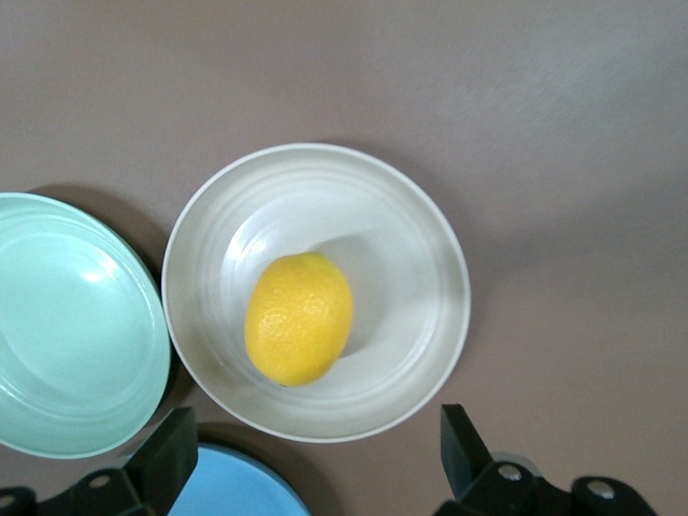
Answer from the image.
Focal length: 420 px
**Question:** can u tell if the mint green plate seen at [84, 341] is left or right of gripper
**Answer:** Pretty sure it's left.

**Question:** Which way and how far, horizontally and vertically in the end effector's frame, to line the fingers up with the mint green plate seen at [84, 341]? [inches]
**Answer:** The gripper should go 7.4 inches to the left and 0.8 inches down.

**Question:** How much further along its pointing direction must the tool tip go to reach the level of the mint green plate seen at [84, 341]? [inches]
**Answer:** It's 6.0 inches.

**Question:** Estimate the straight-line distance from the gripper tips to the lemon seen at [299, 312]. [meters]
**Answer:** Approximately 0.071 meters.

